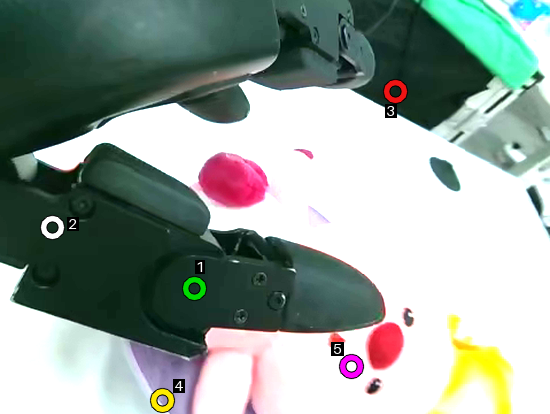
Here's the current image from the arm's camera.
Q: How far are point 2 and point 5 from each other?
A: 129 mm.
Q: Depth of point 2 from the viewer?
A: 82 mm.
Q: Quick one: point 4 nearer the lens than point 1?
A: No.
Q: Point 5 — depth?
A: 175 mm.
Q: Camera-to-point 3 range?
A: 900 mm.
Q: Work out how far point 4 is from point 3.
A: 818 mm.
